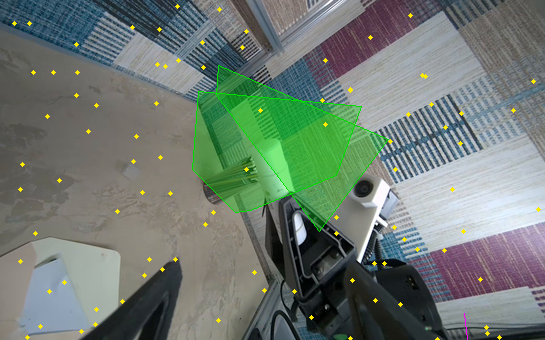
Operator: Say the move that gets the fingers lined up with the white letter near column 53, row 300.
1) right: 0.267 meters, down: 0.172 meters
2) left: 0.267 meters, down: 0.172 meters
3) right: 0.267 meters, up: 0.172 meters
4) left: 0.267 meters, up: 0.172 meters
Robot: 2)
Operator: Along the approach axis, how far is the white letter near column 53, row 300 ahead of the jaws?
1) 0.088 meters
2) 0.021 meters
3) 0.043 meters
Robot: 1)
